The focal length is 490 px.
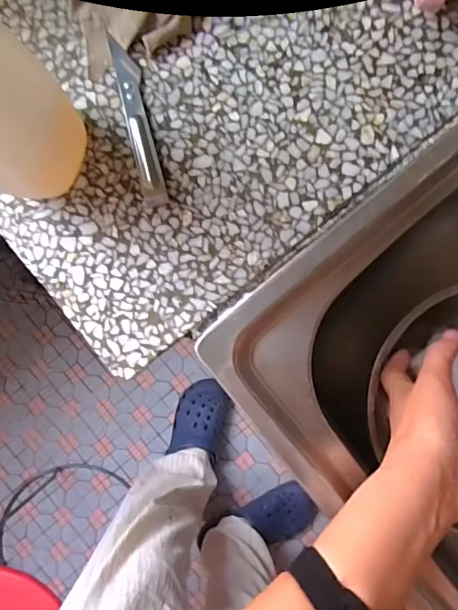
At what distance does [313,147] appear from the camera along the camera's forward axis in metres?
0.365

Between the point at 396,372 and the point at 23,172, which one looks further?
the point at 396,372

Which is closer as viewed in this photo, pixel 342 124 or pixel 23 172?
pixel 23 172

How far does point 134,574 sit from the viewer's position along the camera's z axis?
64.1cm

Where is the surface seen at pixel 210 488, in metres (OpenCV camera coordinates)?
(-0.040, 0.386, 1.030)

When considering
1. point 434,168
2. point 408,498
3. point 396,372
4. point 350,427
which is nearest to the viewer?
point 408,498

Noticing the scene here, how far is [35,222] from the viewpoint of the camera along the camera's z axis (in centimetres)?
37.2

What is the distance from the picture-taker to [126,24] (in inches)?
14.13

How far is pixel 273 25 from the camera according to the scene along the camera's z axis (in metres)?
0.366

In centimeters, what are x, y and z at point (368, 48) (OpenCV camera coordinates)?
(10.4, -19.1, 36.5)

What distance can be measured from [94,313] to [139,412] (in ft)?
2.794

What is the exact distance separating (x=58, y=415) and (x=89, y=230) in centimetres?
93.6

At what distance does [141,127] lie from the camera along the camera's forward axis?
0.366 metres

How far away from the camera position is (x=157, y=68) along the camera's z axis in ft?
1.210

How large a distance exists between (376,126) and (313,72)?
0.204 feet

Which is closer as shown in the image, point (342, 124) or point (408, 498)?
point (408, 498)

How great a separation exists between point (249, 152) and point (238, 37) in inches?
3.43

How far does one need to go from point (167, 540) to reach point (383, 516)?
0.532 m

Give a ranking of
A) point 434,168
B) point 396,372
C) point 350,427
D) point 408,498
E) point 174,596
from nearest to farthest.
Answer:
1. point 408,498
2. point 434,168
3. point 396,372
4. point 350,427
5. point 174,596

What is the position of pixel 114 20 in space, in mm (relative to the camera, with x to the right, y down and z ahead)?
(-84, -209, 360)

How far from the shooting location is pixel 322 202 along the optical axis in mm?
365

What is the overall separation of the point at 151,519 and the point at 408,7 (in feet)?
2.504

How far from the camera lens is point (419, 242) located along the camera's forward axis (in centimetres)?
50.6
